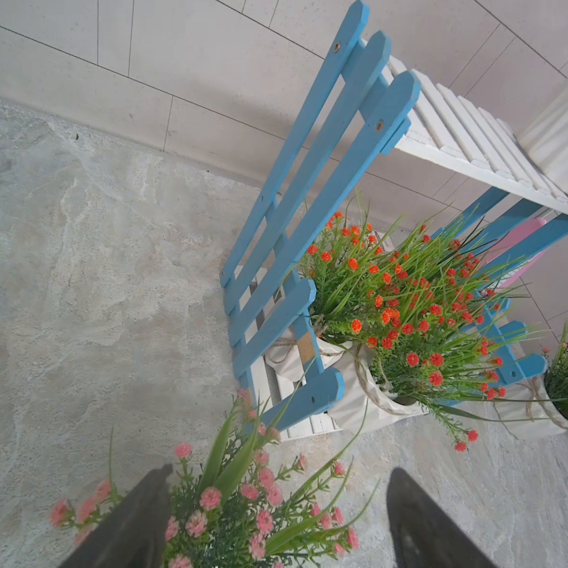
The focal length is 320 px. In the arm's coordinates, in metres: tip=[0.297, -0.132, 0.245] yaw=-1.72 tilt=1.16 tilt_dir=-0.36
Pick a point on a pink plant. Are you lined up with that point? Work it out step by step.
Pink plant: pixel (211, 498)
Spot straight below the gripper: (202, 505)
Error right in the image ~ 0.004 m
Error up in the image ~ 0.004 m
Image right, in the arm's axes = (cos(yaw), sin(yaw)) = (cos(-1.72), sin(-1.72)) = (-0.149, -0.989)
Image up, in the arm's axes = (-sin(yaw), cos(yaw)) = (0.989, -0.149)
Move = error right * image right + error up * image up = 0.004 * (-0.149, -0.989) + 0.004 * (0.989, -0.149) = (0.003, -0.005) m
Target = tip + move = (0.297, -0.132) + (0.003, -0.005) = (0.300, -0.137) m
Distance to move = sqrt(0.003**2 + (-0.005)**2) = 0.006 m
Lined up (within 0.02 m)? 0.006 < 0.02, so yes
